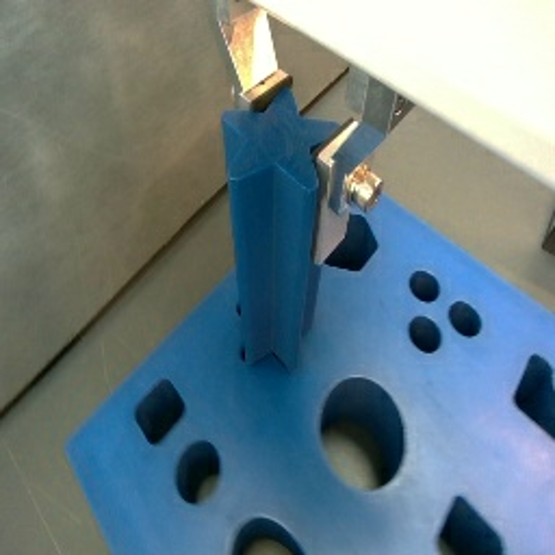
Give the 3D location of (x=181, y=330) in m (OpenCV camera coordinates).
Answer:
(-0.055, 0.023, 0.207)

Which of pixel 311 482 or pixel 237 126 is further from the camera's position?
pixel 311 482

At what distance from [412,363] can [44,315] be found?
10.02 inches

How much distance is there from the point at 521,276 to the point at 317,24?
0.903 feet

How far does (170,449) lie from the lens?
0.570 ft

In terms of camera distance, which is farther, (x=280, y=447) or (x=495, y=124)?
(x=280, y=447)

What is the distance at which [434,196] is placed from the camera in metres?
0.323

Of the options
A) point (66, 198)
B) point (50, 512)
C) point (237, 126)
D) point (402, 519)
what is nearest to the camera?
point (237, 126)

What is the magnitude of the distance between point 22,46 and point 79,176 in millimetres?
75

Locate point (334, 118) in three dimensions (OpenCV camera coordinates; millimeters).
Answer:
(74, -140, 391)

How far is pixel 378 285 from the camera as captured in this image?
8.50 inches

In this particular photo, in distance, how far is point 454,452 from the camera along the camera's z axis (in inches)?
6.58

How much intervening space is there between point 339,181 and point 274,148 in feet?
0.085

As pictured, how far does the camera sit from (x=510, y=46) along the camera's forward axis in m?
0.065

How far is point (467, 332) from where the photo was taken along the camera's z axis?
0.212 m

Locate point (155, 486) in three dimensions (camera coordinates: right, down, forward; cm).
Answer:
(-5.7, 7.6, 16.6)

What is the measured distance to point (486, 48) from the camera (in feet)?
0.219

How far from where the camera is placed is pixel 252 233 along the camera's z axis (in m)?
0.136

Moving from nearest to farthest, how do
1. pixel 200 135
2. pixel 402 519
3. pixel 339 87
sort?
1. pixel 402 519
2. pixel 200 135
3. pixel 339 87

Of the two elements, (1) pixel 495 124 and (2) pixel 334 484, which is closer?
(1) pixel 495 124

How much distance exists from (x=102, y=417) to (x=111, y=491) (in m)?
0.031

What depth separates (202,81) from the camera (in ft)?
1.049

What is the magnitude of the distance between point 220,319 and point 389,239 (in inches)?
4.78
